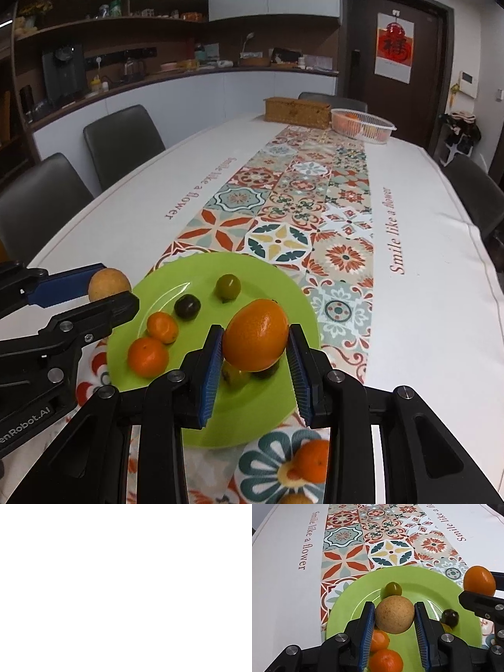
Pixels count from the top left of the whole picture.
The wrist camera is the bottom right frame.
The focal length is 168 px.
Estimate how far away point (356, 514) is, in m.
0.479
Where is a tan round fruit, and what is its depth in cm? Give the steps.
Position in the image: (394, 614)
Endpoints: (375, 615), (414, 615)
Apparent span = 414 − 375 = 39 px
Physical span ≈ 2.6 cm
Distance = focal length × physical span / apparent span = 168 × 2.6 / 39 = 11.2 cm
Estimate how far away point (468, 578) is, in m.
0.147
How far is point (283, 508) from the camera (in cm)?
56.6
